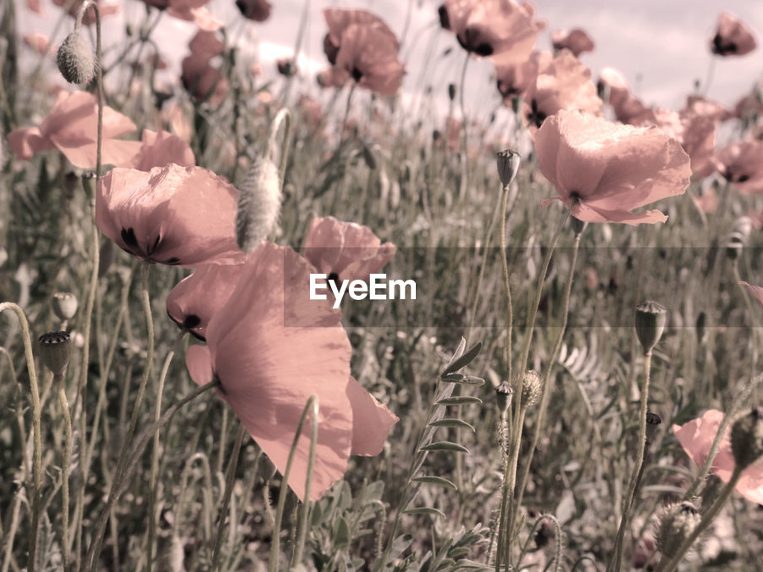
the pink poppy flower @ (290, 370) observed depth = 0.176 m.
